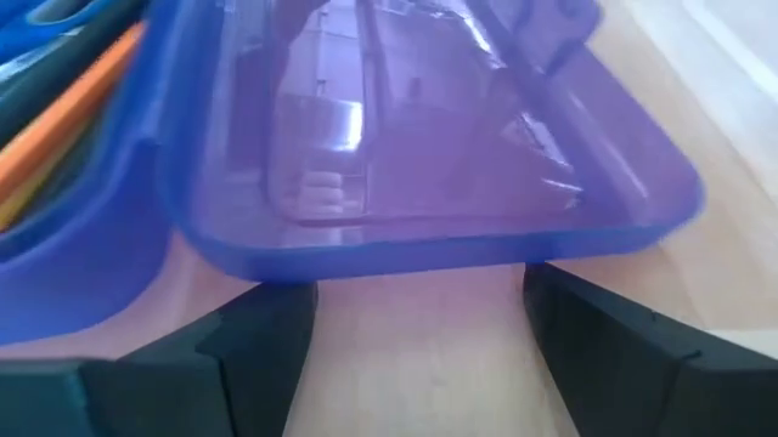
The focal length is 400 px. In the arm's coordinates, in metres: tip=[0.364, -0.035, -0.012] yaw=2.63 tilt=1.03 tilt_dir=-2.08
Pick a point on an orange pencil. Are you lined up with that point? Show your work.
Orange pencil: at (67, 121)
Going straight down, the gripper lands at: (424, 297)
Error right in the picture ≈ -0.119 m
Error up in the picture ≈ 0.052 m
Picture right, in the arm's axes = (cos(yaw), sin(yaw)) = (cos(2.63), sin(2.63)) = (-0.872, 0.490)
Picture up, in the arm's axes = (-sin(yaw), cos(yaw)) = (-0.490, -0.872)
Move = error right × picture right + error up × picture up = -0.119 × (-0.872, 0.490) + 0.052 × (-0.490, -0.872) = (0.078, -0.104) m
Target = tip + move = (0.364, -0.035) + (0.078, -0.104) = (0.442, -0.139) m
Length of the move = √(0.078² + (-0.104)²) = 0.130 m
Lined up (within 0.02 m)? 0.130 ≥ 0.02, so no
